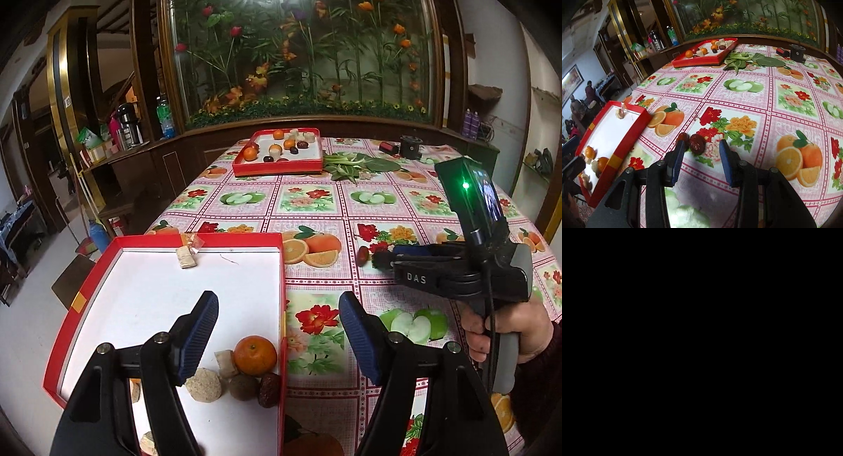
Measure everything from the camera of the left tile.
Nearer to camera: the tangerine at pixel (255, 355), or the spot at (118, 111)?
Between the tangerine at pixel (255, 355) and the spot at (118, 111), the one that comes first in depth is the tangerine at pixel (255, 355).
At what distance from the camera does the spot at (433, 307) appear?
The spot at (433, 307) appears at a camera distance of 18.6 centimetres.
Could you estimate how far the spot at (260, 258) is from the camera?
The camera sees the spot at (260, 258) at a depth of 26.7 centimetres.
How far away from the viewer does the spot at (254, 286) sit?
In this image, the depth of the spot at (254, 286) is roughly 23.4 centimetres.
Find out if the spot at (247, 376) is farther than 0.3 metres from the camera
no
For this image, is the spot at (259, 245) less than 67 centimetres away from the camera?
yes
